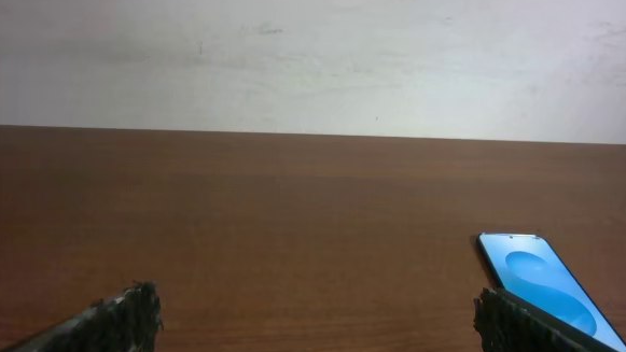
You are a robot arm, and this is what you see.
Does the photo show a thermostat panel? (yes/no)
no
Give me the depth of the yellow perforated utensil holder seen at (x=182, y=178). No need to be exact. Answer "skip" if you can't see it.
skip
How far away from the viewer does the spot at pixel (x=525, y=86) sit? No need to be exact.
about 591mm
